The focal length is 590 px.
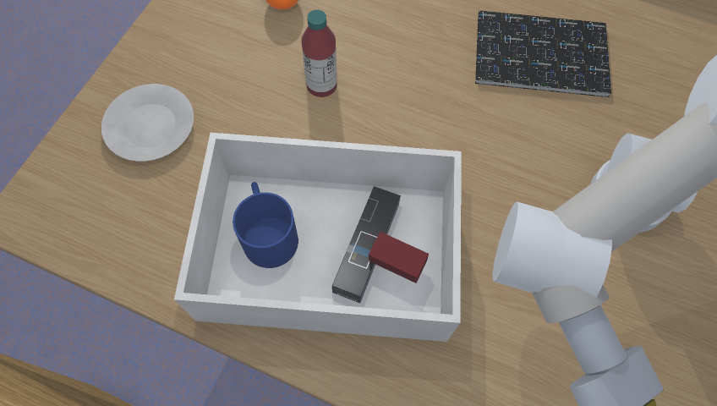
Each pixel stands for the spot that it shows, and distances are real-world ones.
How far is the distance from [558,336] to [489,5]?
2.142 feet

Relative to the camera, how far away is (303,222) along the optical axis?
0.953 metres

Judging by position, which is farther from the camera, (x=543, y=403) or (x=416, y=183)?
(x=416, y=183)

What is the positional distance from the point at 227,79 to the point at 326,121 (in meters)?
0.204

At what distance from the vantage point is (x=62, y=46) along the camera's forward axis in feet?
6.673

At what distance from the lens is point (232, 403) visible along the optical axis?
5.077ft

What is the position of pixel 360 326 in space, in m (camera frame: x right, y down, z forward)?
(0.003, 0.174, 0.830)

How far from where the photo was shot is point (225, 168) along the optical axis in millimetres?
952

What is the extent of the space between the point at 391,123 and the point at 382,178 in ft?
0.429

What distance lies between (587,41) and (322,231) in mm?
626

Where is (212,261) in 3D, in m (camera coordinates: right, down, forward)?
(-0.229, 0.092, 0.918)

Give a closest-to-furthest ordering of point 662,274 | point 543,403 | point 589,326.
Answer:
point 589,326
point 543,403
point 662,274

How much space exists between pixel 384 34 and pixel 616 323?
65.5 centimetres

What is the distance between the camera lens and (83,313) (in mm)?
1643

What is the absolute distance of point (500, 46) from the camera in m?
1.100

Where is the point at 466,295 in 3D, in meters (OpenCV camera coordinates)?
(0.167, 0.144, 0.908)

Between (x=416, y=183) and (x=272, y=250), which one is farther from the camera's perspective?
(x=416, y=183)

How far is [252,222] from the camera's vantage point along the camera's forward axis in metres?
0.940

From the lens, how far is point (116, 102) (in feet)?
3.383

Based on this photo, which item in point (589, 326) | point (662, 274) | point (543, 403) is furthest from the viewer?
point (662, 274)

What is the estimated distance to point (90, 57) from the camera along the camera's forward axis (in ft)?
6.613

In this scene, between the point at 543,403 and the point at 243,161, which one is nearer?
the point at 543,403

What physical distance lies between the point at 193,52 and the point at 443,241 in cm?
58.9
